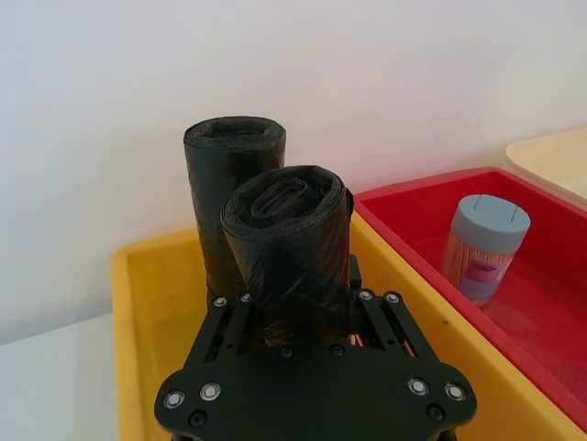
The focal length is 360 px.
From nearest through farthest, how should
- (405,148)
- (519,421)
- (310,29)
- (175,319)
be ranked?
(519,421), (310,29), (175,319), (405,148)

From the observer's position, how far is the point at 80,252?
0.263 meters

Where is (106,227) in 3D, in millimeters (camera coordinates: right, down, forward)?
(-136, 4, 263)

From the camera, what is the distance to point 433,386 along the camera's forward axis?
0.103 meters

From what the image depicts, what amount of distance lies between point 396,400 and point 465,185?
0.982ft

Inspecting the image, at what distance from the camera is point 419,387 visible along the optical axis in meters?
0.104

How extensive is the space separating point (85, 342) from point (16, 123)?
0.154 metres

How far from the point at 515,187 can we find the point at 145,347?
34.4cm

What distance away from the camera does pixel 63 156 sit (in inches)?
8.89

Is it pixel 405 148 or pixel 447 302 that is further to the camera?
pixel 405 148

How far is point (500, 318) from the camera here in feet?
0.939

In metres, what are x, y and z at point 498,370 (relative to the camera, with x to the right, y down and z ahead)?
(0.101, 0.073, 0.176)

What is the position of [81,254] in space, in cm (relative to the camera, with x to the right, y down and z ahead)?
(-15.6, 2.4, 26.4)

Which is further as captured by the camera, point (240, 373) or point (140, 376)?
point (140, 376)

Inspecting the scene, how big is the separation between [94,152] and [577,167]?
22.48 inches

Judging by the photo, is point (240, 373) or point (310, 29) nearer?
point (240, 373)

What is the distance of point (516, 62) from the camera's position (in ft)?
1.195

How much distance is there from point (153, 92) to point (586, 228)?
345mm

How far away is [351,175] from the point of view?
0.338m

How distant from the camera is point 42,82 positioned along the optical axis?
0.201 meters

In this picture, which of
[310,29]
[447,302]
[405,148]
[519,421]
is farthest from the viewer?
[405,148]

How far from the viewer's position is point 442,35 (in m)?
0.305

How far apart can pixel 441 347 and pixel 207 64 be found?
0.744 feet
